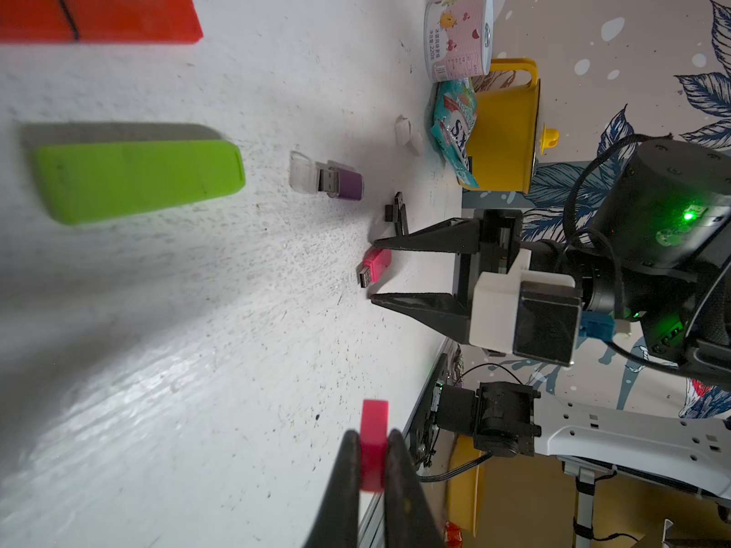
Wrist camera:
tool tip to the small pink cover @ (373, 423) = 0.006 metres
